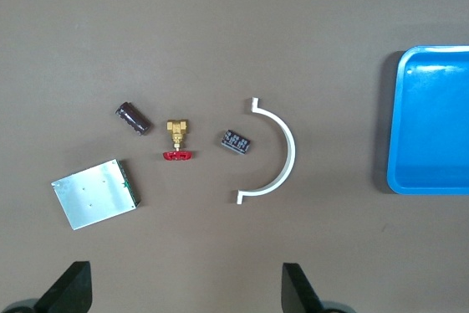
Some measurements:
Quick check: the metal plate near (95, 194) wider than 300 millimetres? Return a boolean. False
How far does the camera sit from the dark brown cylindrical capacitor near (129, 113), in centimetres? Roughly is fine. 58 centimetres
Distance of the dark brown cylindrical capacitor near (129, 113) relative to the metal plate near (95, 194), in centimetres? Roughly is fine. 16 centimetres
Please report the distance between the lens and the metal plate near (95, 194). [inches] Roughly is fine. 23 inches
